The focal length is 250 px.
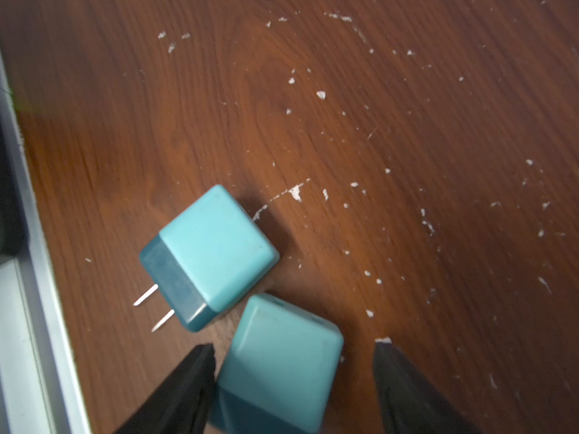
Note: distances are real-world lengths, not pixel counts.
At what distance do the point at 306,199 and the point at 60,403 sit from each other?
0.516 feet

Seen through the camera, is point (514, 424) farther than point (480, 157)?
No

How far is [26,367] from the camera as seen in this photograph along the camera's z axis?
0.414 feet

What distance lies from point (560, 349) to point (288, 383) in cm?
11.9

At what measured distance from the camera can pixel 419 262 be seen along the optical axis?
12.2 centimetres

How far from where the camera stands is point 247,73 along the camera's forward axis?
146 millimetres

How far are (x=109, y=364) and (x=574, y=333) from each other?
21.5cm

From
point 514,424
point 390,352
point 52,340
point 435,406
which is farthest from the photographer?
point 52,340

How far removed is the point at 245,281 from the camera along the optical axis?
0.100 m

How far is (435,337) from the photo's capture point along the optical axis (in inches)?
4.52

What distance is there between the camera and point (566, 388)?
0.109 metres

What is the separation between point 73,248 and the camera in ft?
0.437

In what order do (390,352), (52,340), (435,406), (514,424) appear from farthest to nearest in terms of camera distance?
(52,340)
(514,424)
(390,352)
(435,406)

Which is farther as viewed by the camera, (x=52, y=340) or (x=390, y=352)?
(x=52, y=340)

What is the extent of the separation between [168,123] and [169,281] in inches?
3.56

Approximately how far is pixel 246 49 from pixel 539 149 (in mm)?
164

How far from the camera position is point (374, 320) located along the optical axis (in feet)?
0.386

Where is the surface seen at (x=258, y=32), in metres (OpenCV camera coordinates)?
(-0.019, -0.105, 0.152)

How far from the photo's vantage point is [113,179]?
139mm

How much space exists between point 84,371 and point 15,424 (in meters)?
0.045

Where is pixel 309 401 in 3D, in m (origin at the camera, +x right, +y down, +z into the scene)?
(0.007, 0.060, 0.088)

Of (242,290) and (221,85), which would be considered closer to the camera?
(242,290)

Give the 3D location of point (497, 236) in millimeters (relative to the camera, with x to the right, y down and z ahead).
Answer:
(98, 9, 123)
